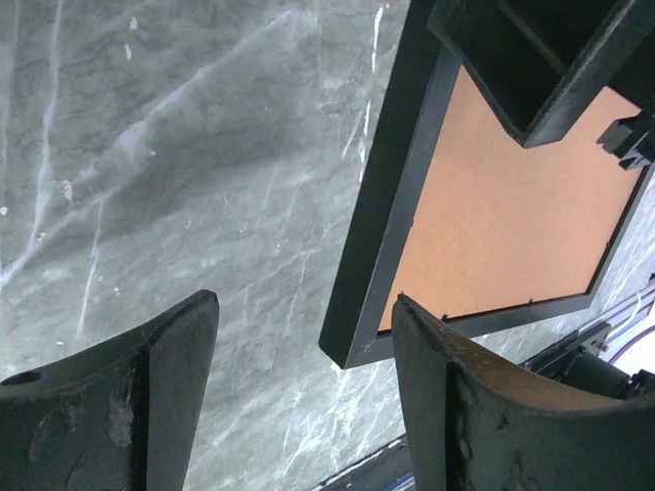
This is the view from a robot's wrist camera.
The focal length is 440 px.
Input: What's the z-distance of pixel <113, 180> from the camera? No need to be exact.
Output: I'd estimate 16cm.
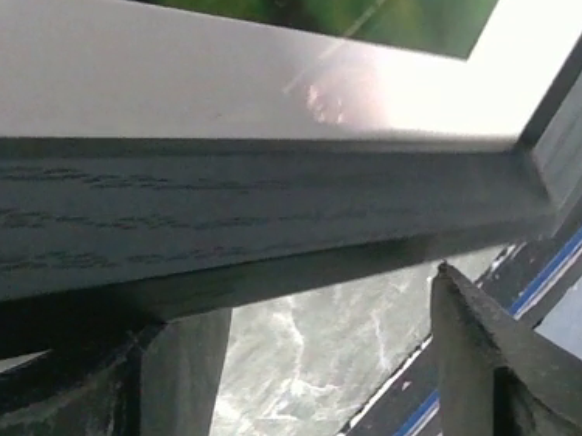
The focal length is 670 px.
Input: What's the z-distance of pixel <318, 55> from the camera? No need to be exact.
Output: I'd estimate 14cm.
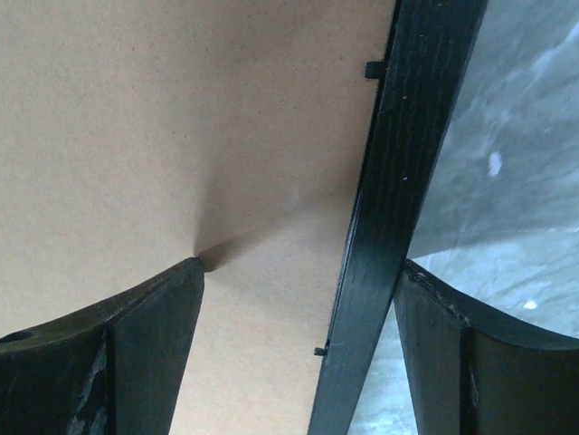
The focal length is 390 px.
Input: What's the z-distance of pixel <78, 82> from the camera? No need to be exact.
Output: I'd estimate 13cm.
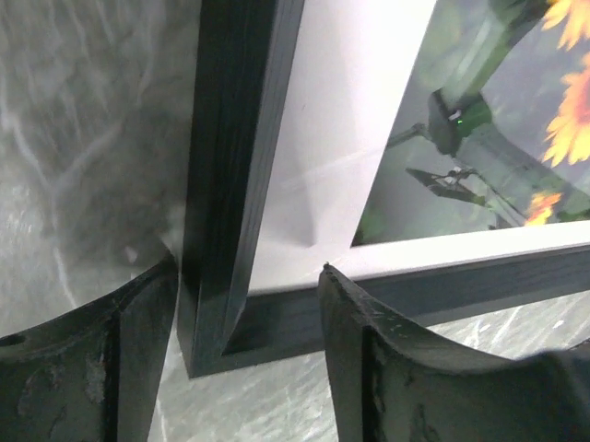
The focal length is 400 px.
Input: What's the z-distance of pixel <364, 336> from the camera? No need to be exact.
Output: I'd estimate 8cm.
